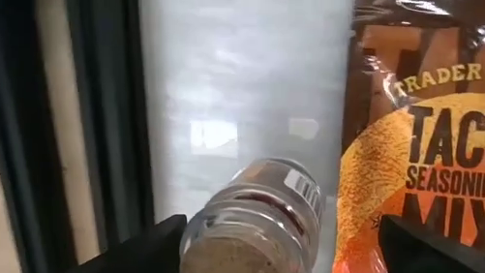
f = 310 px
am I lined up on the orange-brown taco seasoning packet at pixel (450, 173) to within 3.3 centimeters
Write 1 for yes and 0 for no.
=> 0
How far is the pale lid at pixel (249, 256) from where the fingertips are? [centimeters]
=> My estimate: 3.2 centimeters.
